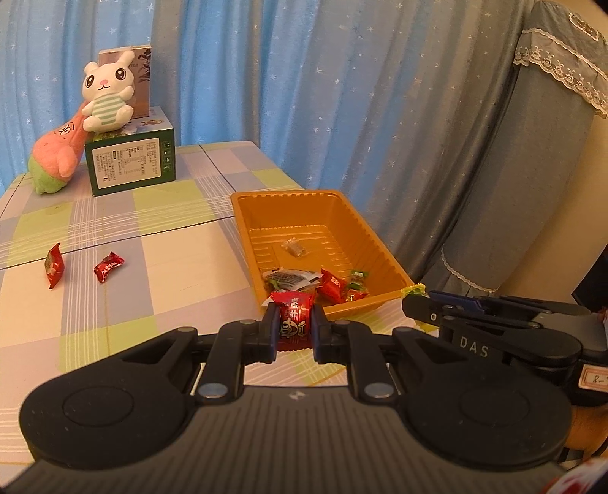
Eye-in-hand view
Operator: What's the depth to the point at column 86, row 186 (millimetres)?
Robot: Looks like 533 millimetres.
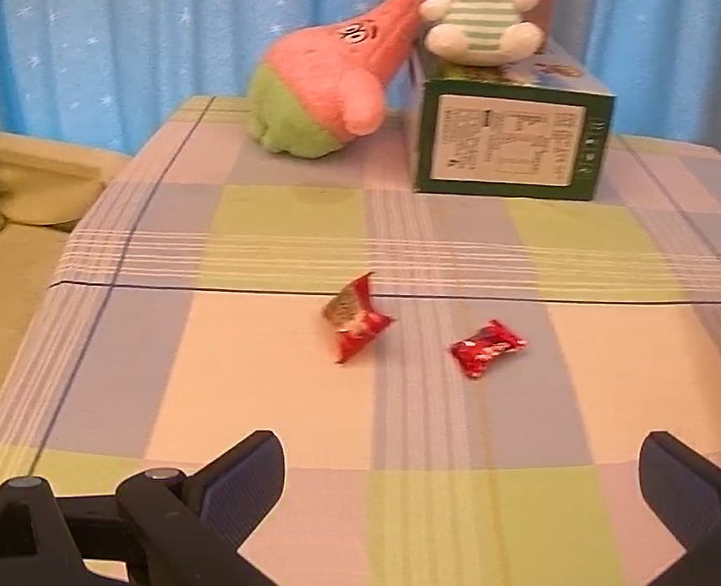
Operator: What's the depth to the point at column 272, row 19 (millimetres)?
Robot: Looks like 956 millimetres.
